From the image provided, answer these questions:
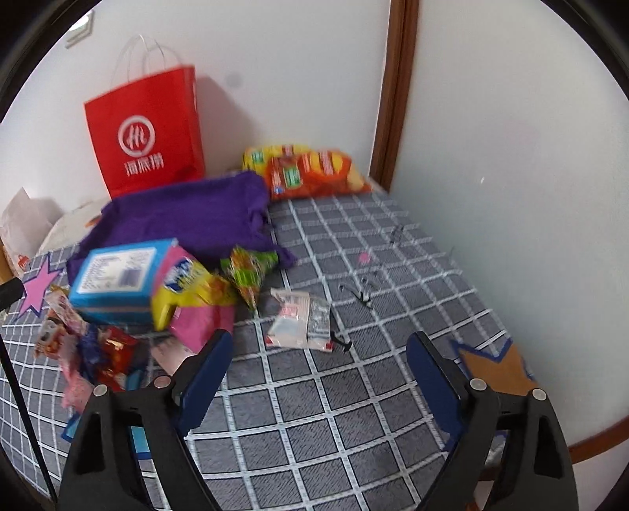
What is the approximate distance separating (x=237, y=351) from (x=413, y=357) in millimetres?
181

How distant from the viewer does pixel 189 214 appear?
372mm

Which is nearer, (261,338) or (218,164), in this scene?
(261,338)

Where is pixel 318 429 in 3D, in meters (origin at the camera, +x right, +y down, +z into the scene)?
(0.000, 0.136, 0.171)

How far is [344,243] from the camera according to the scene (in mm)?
345

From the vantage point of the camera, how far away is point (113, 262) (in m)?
0.212

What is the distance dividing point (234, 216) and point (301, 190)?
0.411 ft

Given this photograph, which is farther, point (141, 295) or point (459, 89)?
point (459, 89)

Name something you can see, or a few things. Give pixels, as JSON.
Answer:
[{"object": "clear white packet", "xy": [301, 322]}]

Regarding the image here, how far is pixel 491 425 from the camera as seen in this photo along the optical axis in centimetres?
4.5

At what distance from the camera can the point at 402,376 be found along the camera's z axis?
0.207 metres

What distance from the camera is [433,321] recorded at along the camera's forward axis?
0.834 feet

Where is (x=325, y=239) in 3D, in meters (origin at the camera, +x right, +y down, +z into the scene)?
(0.009, -0.039, 0.347)

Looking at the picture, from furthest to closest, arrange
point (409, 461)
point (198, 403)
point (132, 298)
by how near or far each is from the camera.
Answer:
1. point (132, 298)
2. point (409, 461)
3. point (198, 403)

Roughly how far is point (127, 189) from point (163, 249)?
30.6 centimetres

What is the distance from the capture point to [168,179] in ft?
1.301

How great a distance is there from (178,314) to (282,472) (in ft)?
0.528

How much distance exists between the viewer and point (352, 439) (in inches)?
6.49
